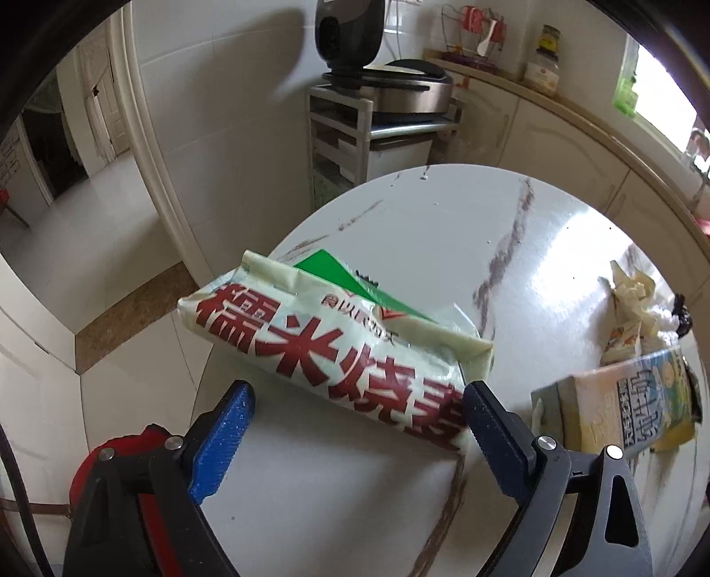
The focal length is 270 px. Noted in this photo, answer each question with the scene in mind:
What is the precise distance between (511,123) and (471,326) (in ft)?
3.510

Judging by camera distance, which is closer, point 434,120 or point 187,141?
point 187,141

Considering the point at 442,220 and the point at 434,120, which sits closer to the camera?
the point at 442,220

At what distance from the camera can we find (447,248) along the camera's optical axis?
24.5 cm

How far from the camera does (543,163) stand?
771 mm

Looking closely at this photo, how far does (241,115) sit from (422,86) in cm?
56.0

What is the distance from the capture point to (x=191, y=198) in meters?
0.770

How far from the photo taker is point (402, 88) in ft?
2.066

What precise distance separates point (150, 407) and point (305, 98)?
1272 mm

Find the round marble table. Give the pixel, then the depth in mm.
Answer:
(400,222), 263 mm

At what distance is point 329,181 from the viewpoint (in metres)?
1.002

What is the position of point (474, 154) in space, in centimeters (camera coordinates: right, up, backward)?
(52.4, 67.6, -100.4)

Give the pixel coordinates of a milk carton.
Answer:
[621,413]

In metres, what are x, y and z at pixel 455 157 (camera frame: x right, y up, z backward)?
(0.452, 0.675, -1.059)

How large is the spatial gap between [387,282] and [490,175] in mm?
282

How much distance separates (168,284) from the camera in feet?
3.686

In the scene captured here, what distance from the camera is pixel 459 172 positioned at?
1.108 ft

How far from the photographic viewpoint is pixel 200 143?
647 millimetres

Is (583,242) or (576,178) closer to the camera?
(583,242)
